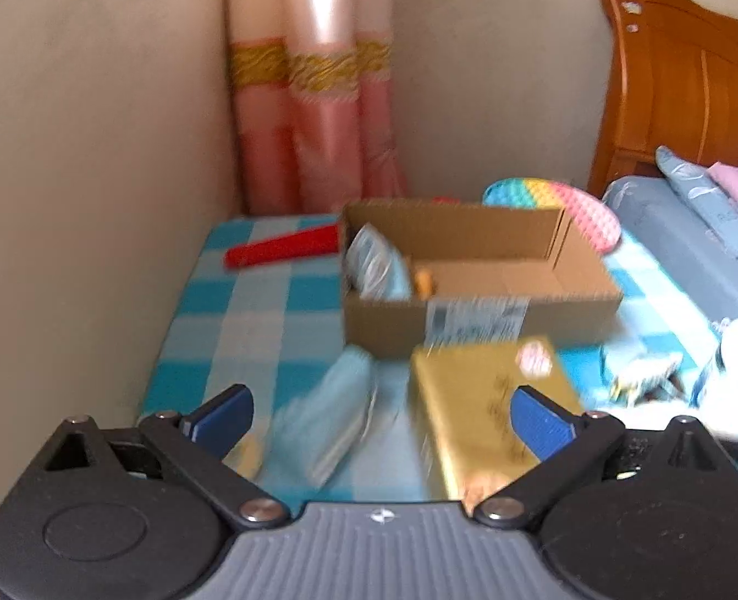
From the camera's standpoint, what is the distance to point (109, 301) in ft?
0.81

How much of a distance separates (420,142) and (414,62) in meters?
0.24

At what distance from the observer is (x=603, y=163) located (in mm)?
1005

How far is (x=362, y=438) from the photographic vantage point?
266 mm

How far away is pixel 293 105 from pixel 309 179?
0.11 m

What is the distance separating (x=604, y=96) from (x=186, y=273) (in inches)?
49.42

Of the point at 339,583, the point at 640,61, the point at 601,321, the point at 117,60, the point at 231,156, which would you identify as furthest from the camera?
the point at 640,61

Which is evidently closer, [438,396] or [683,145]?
[438,396]

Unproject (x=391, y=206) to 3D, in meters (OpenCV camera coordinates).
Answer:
(0.020, -0.087, 0.375)

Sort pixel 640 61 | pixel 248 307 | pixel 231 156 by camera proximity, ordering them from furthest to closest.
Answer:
pixel 640 61
pixel 231 156
pixel 248 307

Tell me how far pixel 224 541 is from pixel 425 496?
0.677ft

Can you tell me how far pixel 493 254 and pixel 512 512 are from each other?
375 millimetres

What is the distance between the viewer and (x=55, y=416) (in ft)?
0.57

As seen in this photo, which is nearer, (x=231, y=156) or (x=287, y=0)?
(x=287, y=0)

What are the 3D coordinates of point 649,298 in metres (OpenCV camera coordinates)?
(0.314, 0.000, 0.382)

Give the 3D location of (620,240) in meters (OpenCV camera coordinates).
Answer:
(0.340, -0.080, 0.477)

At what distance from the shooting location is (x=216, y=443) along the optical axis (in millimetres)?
114

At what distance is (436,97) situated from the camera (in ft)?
3.36

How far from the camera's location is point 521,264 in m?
0.41

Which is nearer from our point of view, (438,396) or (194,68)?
(438,396)

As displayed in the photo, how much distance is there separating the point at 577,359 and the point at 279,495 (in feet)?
0.85

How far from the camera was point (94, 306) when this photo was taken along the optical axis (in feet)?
0.75

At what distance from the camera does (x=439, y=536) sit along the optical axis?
52 mm
